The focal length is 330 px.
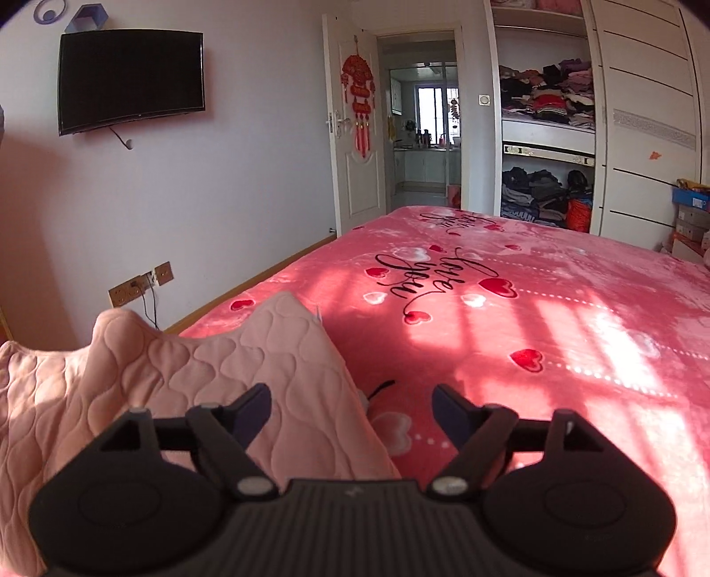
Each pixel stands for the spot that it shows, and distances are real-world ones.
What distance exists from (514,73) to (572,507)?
8.470 feet

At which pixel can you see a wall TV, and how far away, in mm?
(131, 80), 829 mm

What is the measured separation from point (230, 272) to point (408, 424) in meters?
1.575

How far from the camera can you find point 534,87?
5.324 feet

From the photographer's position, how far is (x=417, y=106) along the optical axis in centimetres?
300.6

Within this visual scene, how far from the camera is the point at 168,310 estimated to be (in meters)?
1.387

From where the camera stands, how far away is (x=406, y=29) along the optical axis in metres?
1.918

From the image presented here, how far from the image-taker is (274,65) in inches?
58.56

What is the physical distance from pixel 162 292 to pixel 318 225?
3.901ft

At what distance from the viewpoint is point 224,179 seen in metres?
1.488

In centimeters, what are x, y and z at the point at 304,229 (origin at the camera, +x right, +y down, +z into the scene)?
(-32.4, -53.2, 210.2)

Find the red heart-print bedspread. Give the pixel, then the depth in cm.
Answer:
[533,311], 49.2 cm

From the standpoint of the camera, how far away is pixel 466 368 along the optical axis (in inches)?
14.91

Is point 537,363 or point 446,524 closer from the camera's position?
point 446,524

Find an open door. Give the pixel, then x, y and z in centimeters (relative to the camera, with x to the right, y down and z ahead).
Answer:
(365, 170), at (9.1, -108.7, 239.6)

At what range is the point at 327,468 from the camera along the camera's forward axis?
18.0 centimetres

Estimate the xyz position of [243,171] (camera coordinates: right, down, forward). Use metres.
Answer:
(-0.584, -0.739, 1.572)

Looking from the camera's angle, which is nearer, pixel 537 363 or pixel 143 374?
pixel 143 374

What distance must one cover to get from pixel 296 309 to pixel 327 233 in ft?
6.891

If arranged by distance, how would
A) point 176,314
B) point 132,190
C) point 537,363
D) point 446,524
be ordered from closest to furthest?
point 446,524 → point 537,363 → point 132,190 → point 176,314

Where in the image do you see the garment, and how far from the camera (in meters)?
[213,377], 0.250 meters
